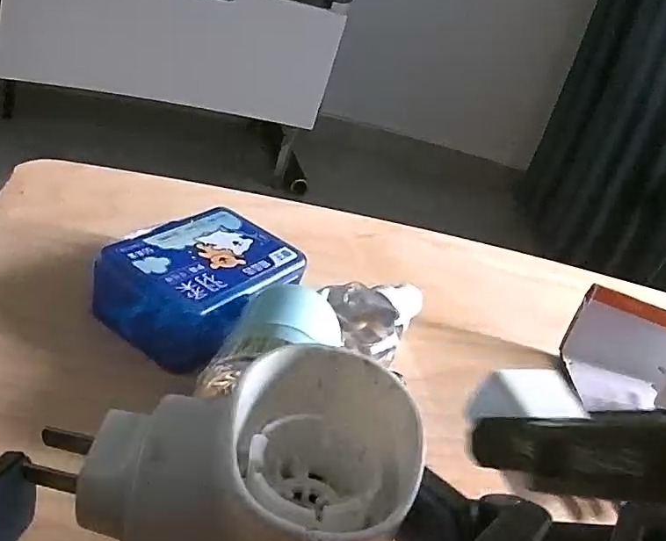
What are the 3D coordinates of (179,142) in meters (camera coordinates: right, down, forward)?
(-0.320, -0.276, 1.362)

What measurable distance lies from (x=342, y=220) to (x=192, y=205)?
0.325ft

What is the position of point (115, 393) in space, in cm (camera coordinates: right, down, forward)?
(-8.1, 4.6, 23.3)

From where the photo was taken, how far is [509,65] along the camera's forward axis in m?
1.611

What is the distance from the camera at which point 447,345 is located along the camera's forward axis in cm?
34.0

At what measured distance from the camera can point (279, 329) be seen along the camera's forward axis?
22.6 cm

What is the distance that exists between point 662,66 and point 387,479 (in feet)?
4.633

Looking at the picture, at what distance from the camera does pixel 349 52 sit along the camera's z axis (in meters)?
1.545

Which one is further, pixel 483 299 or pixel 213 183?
pixel 213 183

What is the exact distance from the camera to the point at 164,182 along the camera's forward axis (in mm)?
395

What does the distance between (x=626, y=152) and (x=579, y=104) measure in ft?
0.723

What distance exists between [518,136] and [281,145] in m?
0.755

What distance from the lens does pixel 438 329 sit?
351 mm

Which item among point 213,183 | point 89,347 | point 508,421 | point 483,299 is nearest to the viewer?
point 508,421

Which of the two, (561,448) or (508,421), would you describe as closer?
(561,448)

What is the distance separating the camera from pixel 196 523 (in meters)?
0.107

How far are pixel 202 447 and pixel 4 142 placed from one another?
123.6cm

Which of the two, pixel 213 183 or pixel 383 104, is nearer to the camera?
pixel 213 183

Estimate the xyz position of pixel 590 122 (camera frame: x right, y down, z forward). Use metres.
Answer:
(0.638, -0.361, 1.496)

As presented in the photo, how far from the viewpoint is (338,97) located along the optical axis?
161.3cm

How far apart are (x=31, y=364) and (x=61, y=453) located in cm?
4.7

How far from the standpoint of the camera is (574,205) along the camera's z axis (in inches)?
57.18

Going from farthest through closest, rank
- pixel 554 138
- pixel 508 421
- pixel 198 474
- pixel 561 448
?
1. pixel 554 138
2. pixel 508 421
3. pixel 561 448
4. pixel 198 474
